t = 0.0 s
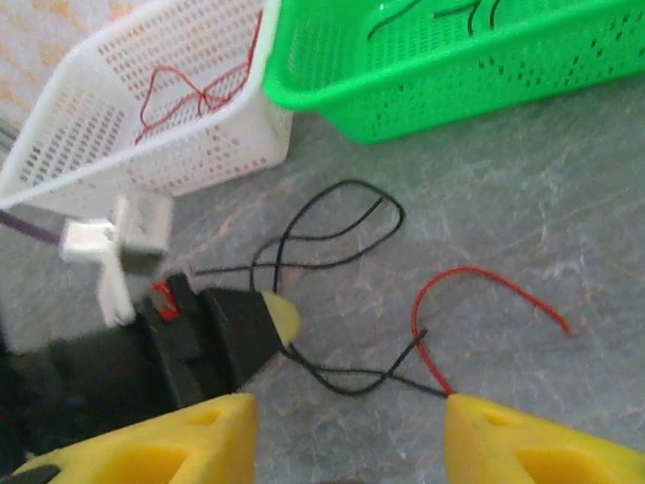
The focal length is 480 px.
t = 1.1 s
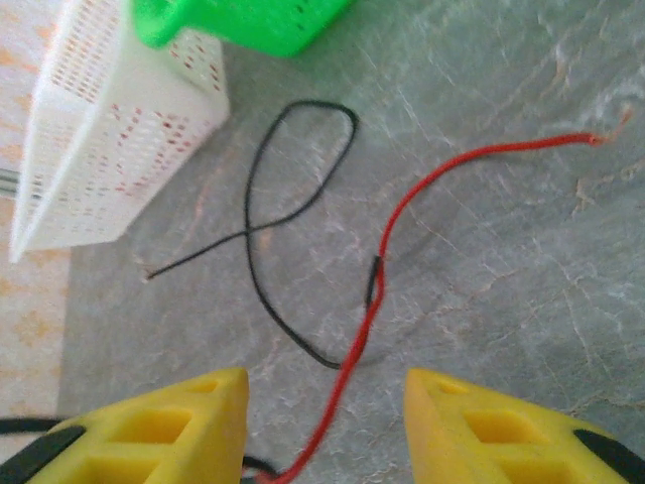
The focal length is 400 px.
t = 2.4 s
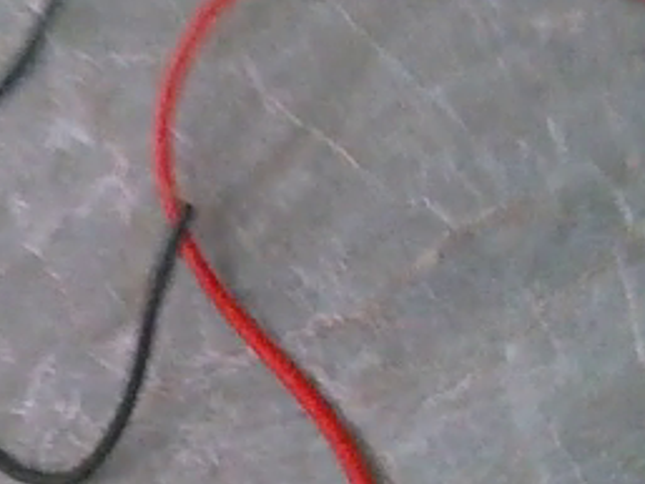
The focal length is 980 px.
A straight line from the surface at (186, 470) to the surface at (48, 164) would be 82 mm long.
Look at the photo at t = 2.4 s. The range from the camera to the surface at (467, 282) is 154 mm.
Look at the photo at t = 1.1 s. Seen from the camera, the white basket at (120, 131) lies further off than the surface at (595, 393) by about 164 mm.
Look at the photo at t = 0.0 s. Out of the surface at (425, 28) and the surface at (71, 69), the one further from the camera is the surface at (71, 69).
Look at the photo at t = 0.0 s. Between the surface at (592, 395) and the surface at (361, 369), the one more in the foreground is the surface at (592, 395).
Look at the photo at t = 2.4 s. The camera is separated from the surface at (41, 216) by 217 mm.
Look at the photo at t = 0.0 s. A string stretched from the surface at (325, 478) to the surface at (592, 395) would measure 169 mm.
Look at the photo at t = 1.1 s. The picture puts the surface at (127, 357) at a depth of 424 mm.
